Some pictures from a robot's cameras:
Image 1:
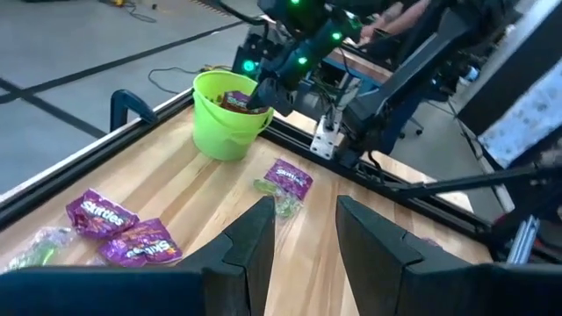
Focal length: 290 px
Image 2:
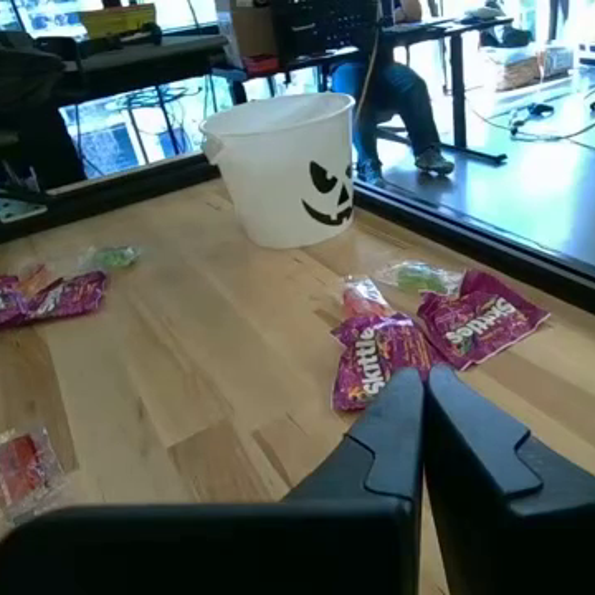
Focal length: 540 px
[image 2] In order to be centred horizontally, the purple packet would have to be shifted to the left.
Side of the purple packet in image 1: left.
